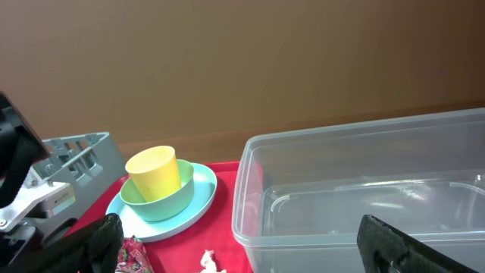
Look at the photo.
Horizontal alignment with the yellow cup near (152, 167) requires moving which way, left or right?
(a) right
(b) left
(b)
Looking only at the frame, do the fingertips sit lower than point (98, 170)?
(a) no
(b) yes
(b)
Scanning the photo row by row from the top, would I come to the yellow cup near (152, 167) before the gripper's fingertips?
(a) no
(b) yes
(b)
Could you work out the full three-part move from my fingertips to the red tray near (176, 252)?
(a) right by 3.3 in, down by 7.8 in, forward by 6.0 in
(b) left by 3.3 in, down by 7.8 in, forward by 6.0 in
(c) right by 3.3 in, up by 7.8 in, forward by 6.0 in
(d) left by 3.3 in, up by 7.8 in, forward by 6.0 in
(b)
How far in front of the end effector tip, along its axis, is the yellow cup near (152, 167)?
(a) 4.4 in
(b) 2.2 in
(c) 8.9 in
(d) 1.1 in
(c)
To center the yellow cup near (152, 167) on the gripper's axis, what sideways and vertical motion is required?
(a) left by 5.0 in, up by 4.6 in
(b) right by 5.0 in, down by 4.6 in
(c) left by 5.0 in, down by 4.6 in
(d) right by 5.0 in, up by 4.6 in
(c)
